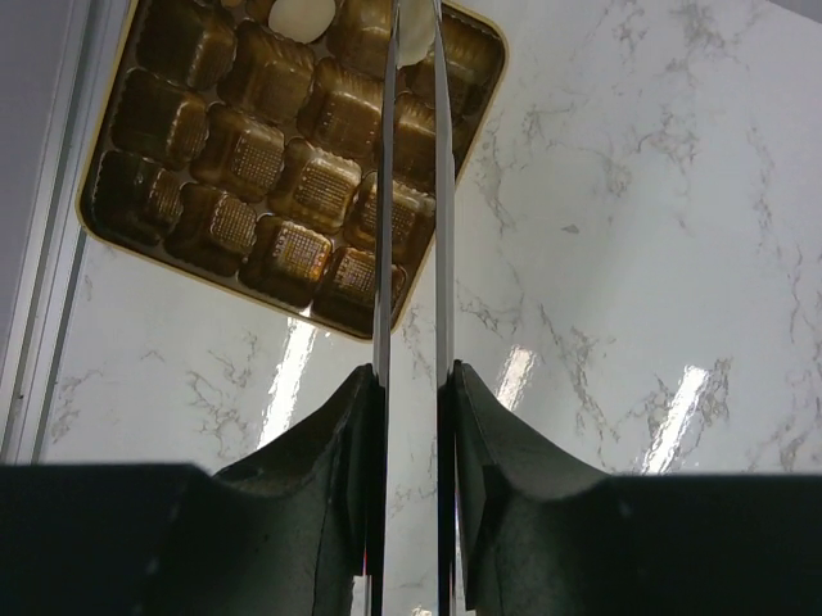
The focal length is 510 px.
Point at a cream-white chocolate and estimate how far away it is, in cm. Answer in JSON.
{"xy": [414, 49], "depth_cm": 17.4}
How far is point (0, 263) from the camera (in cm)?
32.8
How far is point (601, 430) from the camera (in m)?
0.362
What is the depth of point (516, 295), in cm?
33.8
